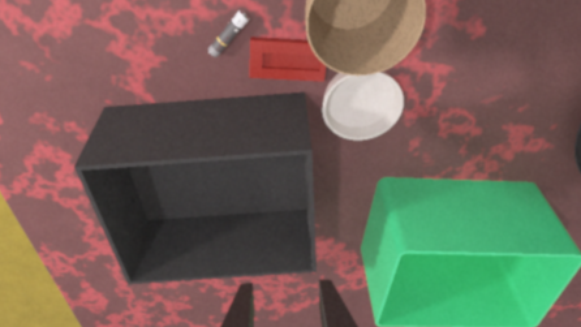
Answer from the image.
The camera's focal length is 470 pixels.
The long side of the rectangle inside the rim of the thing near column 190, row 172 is 7 inches.
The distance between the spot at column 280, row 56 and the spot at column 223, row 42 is 2 inches.
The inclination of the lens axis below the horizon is 51 degrees.
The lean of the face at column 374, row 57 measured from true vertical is 4 degrees.
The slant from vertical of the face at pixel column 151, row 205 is 89 degrees.
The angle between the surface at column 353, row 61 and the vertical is 4 degrees.
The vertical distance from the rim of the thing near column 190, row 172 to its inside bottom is 3 inches.
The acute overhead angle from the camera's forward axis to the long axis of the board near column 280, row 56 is 83 degrees.
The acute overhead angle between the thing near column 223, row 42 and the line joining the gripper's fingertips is 47 degrees.
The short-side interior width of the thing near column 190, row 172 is 6 inches.
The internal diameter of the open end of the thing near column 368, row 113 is 3 inches.
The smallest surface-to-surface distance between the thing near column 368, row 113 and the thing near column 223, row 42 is 4 inches.
